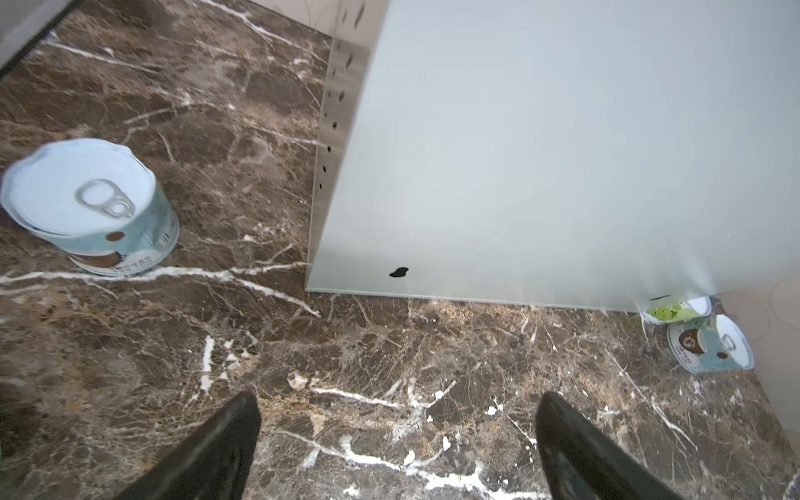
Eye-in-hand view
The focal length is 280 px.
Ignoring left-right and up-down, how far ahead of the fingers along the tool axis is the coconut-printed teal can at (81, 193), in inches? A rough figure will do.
5in
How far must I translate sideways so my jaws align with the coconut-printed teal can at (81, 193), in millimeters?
Left: 207mm
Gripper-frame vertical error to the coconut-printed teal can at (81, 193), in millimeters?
Up: 36mm
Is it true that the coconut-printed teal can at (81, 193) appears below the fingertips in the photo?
No
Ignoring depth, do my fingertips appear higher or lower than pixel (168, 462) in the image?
Higher
